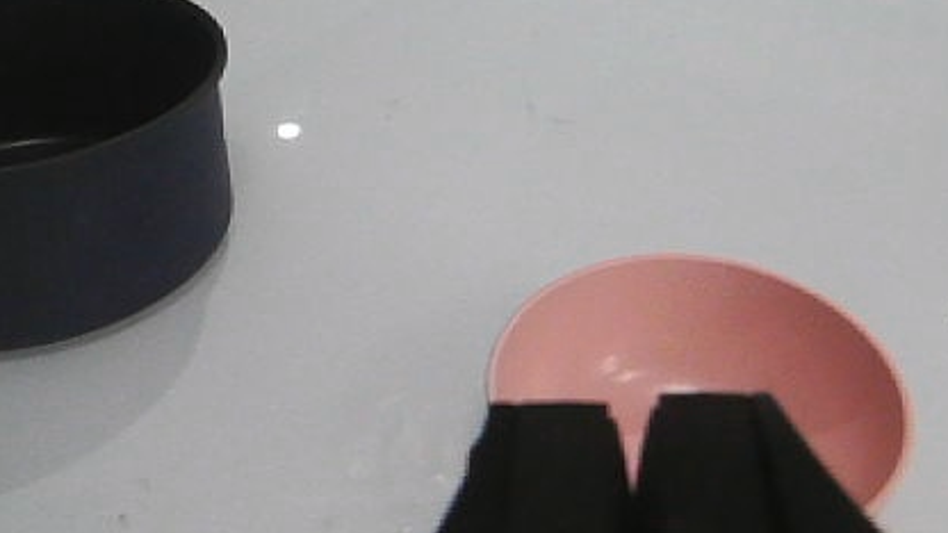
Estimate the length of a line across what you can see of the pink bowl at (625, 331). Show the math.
Physical size ~ 13.2 cm
Opposite edges: (497, 342), (903, 398)
Size in pixels = sqrt((903 - 497)**2 + (398 - 342)**2) = 410 px
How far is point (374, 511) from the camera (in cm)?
37.4
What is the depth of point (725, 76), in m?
0.66
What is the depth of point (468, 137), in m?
0.58
